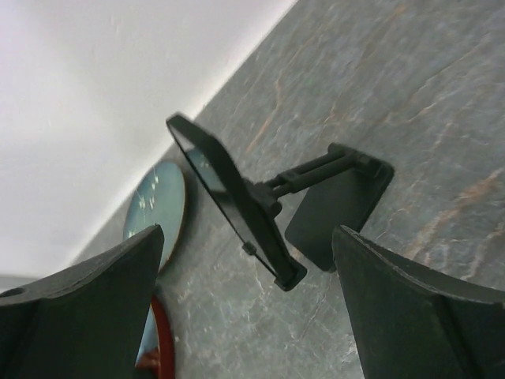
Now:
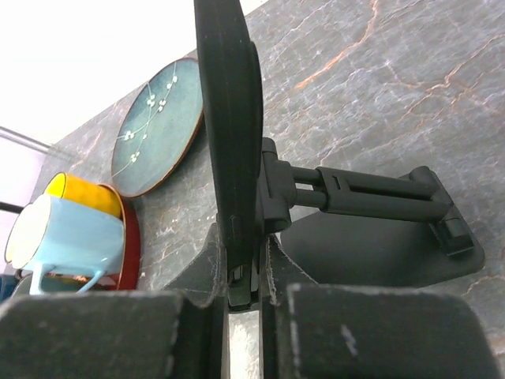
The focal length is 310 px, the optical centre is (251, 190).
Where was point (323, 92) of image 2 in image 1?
[265, 147]
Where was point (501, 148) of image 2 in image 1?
[372, 139]
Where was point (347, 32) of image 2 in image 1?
[266, 106]
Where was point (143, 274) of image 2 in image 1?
[177, 338]
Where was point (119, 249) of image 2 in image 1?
[151, 323]
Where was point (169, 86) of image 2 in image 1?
[153, 186]
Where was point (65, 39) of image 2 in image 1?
[61, 180]
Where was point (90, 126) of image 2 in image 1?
[93, 246]
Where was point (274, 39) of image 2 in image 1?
[221, 126]
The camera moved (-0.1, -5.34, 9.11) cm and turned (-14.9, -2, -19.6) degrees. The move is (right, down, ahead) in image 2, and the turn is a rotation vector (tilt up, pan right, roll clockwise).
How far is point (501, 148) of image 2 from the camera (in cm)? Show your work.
Match in image 1: (372, 139)
Lens distortion: small
With the camera's turn undone = (372, 139) rotated by (14.9, 2, 19.6) degrees = (418, 102)
Parallax in x = 418 - 501 = -83 px
Pixels from centre = 418 - 251 = 167 px
Depth = (focal length * move right - pixels from centre * move ahead) / parallax = (310 * (-0.1) - 167 * 9.11) / (-83) = (-31 - 1521.37) / (-83) = -1552.37 / (-83) = 18.7 cm
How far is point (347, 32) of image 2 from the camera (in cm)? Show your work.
Match in image 1: (266, 106)
Lens distortion: small
With the camera's turn undone = (266, 106) rotated by (14.9, 2, 19.6) degrees = (324, 25)
Parallax in x = 324 - 347 = -23 px
Pixels from centre = 324 - 251 = 73 px
Depth = (focal length * move right - pixels from centre * move ahead) / parallax = (310 * (-0.1) - 73 * 9.11) / (-23) = (-31 - 665.03) / (-23) = -696.03 / (-23) = 30.3 cm
